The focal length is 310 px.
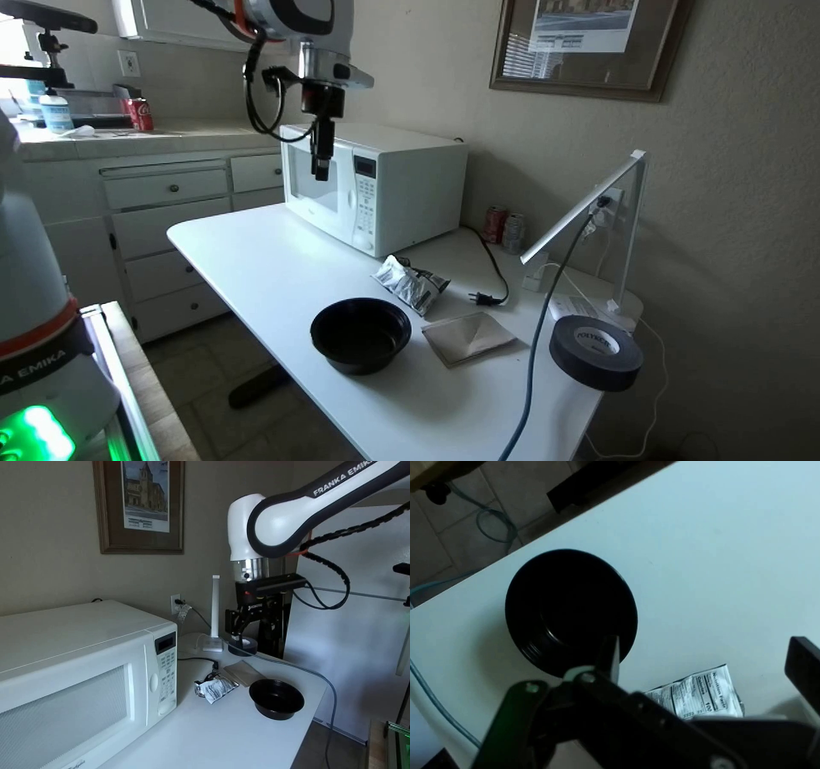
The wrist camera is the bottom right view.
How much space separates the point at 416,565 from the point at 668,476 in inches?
53.06

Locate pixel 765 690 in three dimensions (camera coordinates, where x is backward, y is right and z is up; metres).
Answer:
(-0.444, 0.222, -0.111)

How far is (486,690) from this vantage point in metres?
0.544

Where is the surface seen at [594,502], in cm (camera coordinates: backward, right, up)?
(-116.6, -7.2, 41.4)

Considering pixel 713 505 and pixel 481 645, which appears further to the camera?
pixel 481 645

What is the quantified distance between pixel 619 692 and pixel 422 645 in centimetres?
54.5

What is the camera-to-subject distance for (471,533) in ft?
4.319

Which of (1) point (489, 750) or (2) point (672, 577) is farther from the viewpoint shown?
(2) point (672, 577)

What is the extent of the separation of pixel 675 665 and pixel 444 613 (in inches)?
14.71

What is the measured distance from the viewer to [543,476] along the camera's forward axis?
1194mm

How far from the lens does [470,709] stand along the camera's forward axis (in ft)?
1.842

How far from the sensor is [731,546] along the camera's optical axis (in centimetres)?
40.6

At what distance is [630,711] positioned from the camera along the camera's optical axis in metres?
0.090

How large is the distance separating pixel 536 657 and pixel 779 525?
370mm

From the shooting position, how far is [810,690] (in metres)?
0.132

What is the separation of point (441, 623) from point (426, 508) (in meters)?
1.029

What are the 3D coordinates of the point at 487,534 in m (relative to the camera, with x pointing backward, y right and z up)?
(-1.301, -0.505, 0.319)

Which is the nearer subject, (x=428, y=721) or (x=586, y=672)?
(x=586, y=672)

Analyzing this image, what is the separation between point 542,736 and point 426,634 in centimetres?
52.0

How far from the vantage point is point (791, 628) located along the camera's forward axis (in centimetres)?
41.5

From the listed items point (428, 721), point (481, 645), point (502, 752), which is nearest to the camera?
point (502, 752)

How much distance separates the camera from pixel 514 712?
0.099m

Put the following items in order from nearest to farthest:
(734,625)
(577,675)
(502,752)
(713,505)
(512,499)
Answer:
(502,752), (577,675), (713,505), (734,625), (512,499)
